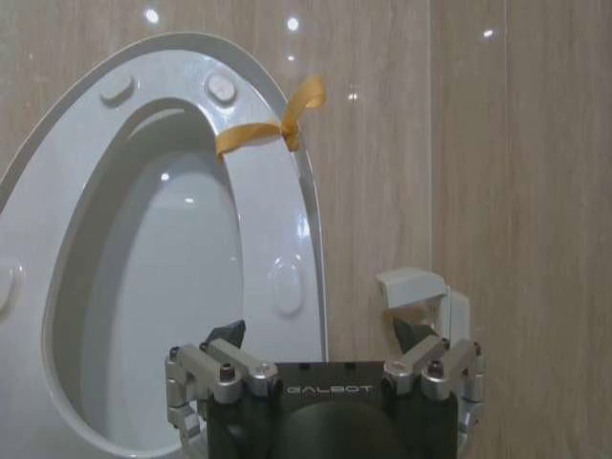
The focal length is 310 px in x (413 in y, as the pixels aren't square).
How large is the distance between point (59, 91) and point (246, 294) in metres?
0.649

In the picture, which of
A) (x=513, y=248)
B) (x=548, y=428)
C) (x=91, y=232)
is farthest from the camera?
(x=513, y=248)

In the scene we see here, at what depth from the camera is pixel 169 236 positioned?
1.337ft

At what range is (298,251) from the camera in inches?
13.05

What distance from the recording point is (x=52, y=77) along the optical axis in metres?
0.665

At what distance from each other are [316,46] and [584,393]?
656 millimetres

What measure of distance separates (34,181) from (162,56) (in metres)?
0.182

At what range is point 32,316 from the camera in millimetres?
306

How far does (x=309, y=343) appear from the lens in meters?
0.312

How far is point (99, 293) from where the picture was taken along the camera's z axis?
374 millimetres

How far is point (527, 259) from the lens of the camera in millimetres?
455

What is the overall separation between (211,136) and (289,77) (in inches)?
13.66

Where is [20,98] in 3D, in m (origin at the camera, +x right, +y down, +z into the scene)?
(-0.620, -0.214, 0.657)

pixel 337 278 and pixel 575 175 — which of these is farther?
pixel 337 278

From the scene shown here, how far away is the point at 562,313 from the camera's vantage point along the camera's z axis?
0.394 metres

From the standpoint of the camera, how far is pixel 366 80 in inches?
27.61

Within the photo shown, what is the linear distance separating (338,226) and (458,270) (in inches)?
10.17

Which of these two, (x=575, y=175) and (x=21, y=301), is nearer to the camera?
(x=21, y=301)

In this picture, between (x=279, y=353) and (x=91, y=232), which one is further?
(x=91, y=232)

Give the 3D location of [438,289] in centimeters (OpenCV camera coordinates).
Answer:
(24.1, 8.0, 57.3)

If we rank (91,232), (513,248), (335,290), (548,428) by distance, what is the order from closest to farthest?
(91,232) < (548,428) < (513,248) < (335,290)

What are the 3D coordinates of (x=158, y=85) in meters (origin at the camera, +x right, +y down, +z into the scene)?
(-0.189, -0.137, 0.384)

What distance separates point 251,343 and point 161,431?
147mm
